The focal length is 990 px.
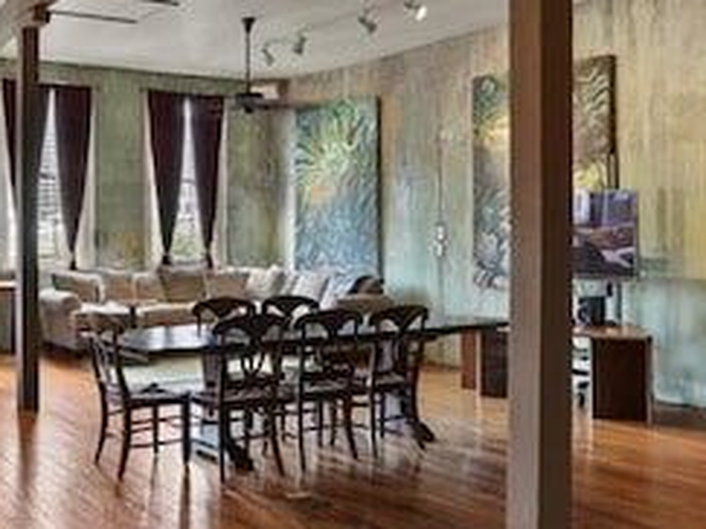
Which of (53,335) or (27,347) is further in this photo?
(53,335)

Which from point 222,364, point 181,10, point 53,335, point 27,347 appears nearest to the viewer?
point 222,364

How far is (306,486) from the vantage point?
538 centimetres

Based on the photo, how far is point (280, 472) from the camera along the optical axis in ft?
18.7

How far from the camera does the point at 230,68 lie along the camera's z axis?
1180 centimetres

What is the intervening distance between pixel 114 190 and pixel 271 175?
83.5 inches

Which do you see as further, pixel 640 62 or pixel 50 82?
pixel 50 82

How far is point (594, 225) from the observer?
314 inches

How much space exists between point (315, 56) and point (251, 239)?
9.03ft

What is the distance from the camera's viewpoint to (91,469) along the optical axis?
18.4 ft

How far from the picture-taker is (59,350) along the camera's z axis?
414 inches

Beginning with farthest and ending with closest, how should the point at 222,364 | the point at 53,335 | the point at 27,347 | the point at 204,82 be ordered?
1. the point at 204,82
2. the point at 53,335
3. the point at 27,347
4. the point at 222,364

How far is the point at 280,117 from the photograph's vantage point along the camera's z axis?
12497 mm

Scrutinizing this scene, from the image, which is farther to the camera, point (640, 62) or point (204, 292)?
point (204, 292)

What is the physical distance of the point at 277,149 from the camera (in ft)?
41.4

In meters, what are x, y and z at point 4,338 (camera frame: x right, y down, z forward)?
(-3.88, 0.82, 10.63)

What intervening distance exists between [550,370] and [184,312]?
7.94m

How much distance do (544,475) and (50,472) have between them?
3329 millimetres

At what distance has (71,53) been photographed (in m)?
10.6

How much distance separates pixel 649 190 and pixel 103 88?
6.38 metres

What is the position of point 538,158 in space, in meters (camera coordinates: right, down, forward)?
(0.56, -0.33, 3.16)

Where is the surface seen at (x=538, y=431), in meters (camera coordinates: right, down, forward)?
(0.55, 0.51, 3.16)

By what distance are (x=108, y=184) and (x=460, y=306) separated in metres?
4.41
